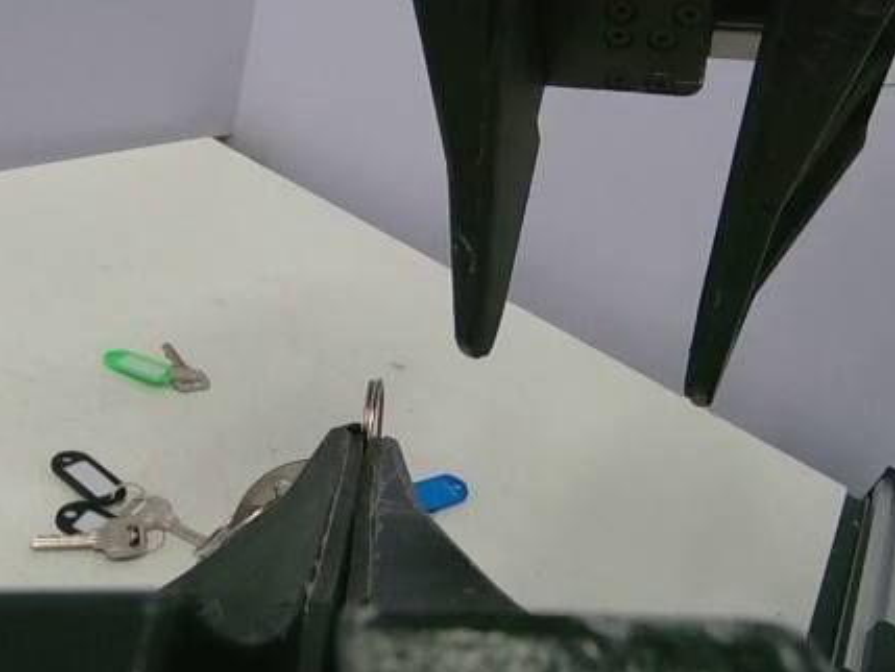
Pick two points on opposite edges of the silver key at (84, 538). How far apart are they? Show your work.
Real span ≈ 5.2 cm
Edge pixels: (36, 538), (147, 538)
Span in pixels = 147 - 36 = 111 px
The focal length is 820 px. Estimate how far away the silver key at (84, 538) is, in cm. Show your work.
Distance from the camera = focal length × real span / span in pixels = 820 × 5.2 / 111 = 38.4 cm
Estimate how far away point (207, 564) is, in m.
0.088
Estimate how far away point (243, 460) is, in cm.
48.4
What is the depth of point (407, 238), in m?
0.852
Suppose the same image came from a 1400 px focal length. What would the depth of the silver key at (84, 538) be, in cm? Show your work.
Distance from the camera = focal length × real span / span in pixels = 1400 × 5.2 / 111 = 65.6 cm
